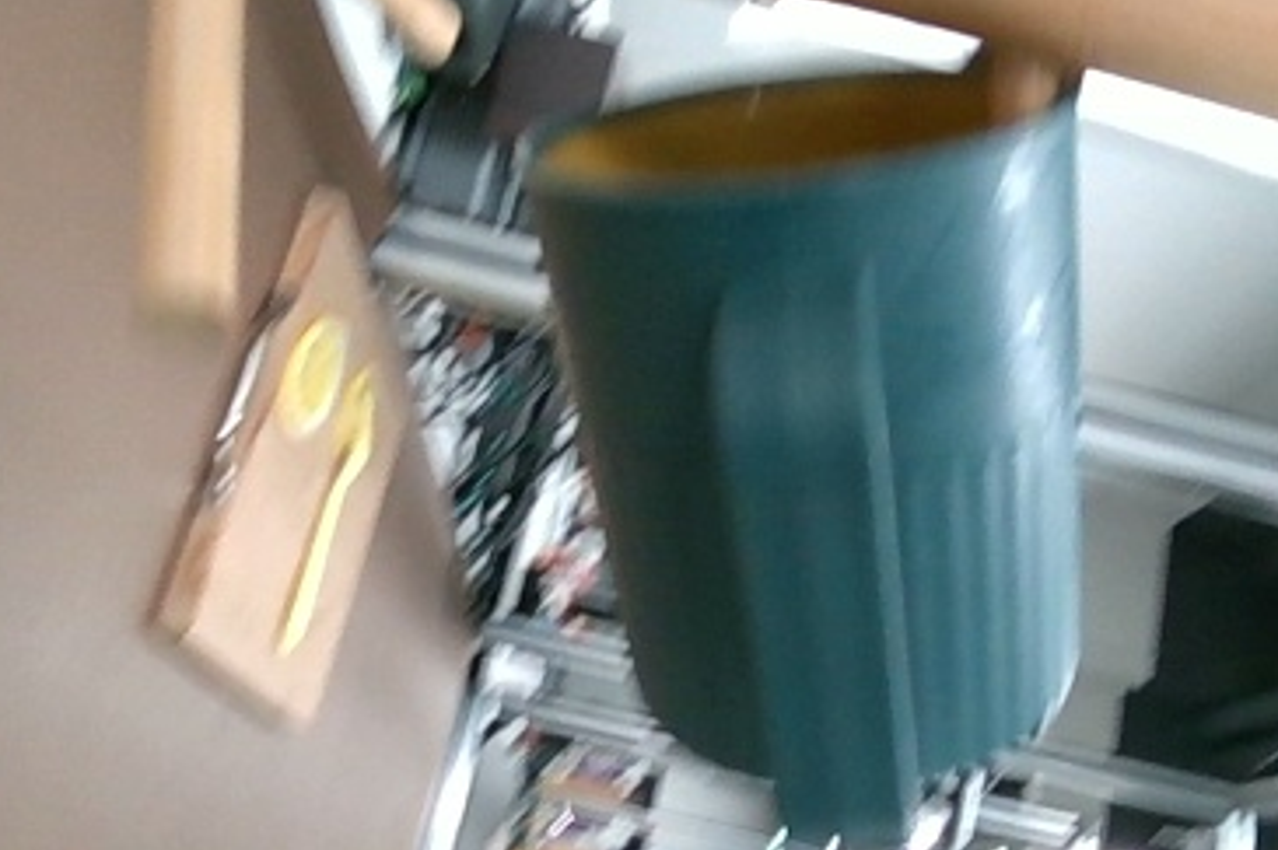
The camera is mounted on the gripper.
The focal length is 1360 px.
In this image, is the cup at (810, 278) narrower than 1.1 inches? Return a boolean.
False
Looking at this photo, what's the depth of the cup at (810, 278)? Tell me briefly.
Around 6.1 inches.
Can you estimate how long the cup at (810, 278) is? Answer in a sentence.
It comes to about 4.4 inches.
